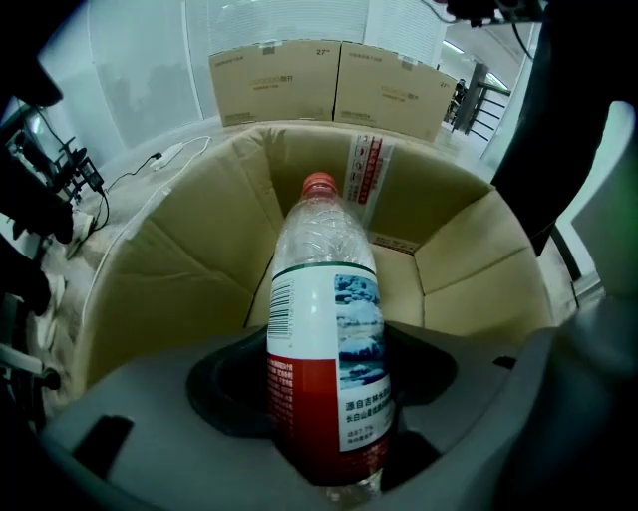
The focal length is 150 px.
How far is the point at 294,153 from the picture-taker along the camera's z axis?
0.488 feet

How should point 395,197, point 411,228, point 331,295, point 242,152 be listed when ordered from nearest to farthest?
point 331,295, point 242,152, point 395,197, point 411,228

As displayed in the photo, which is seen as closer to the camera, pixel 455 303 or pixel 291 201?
pixel 455 303

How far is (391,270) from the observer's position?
0.702 ft

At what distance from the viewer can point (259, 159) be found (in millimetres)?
146

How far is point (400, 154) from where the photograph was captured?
12.5 centimetres

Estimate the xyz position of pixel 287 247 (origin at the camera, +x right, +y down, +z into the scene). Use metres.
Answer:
(-0.018, -0.004, 0.081)

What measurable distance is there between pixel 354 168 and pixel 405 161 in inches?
2.12

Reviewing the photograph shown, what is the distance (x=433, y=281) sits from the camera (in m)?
0.174

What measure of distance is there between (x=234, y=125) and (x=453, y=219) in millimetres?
1110

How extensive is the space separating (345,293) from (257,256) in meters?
0.150

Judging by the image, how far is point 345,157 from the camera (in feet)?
0.466

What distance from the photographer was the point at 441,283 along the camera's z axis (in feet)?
0.522

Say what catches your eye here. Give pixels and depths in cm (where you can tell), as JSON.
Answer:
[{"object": "clear plastic bottle", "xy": [325, 330]}, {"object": "box", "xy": [190, 258], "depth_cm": 9.3}]

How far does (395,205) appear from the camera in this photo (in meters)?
0.169

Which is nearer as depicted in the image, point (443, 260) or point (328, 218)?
point (328, 218)

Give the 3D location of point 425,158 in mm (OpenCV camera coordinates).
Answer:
(105, -96, 119)

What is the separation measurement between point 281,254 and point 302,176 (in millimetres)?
127
